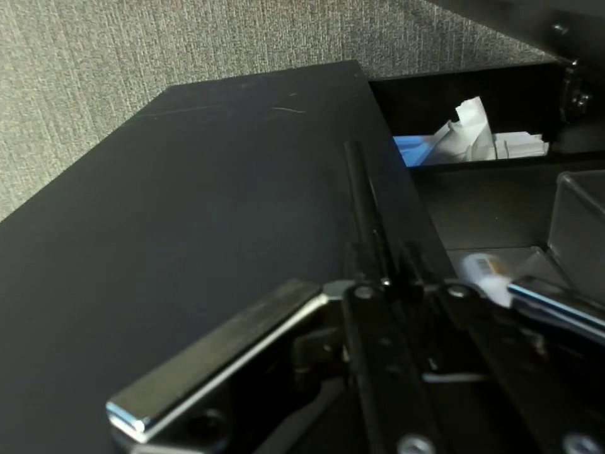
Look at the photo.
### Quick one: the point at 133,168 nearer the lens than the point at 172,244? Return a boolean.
False

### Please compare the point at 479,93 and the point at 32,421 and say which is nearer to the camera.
I'd say the point at 32,421.

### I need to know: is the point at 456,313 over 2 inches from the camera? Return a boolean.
True

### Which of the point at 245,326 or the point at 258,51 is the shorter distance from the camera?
Going with the point at 245,326.

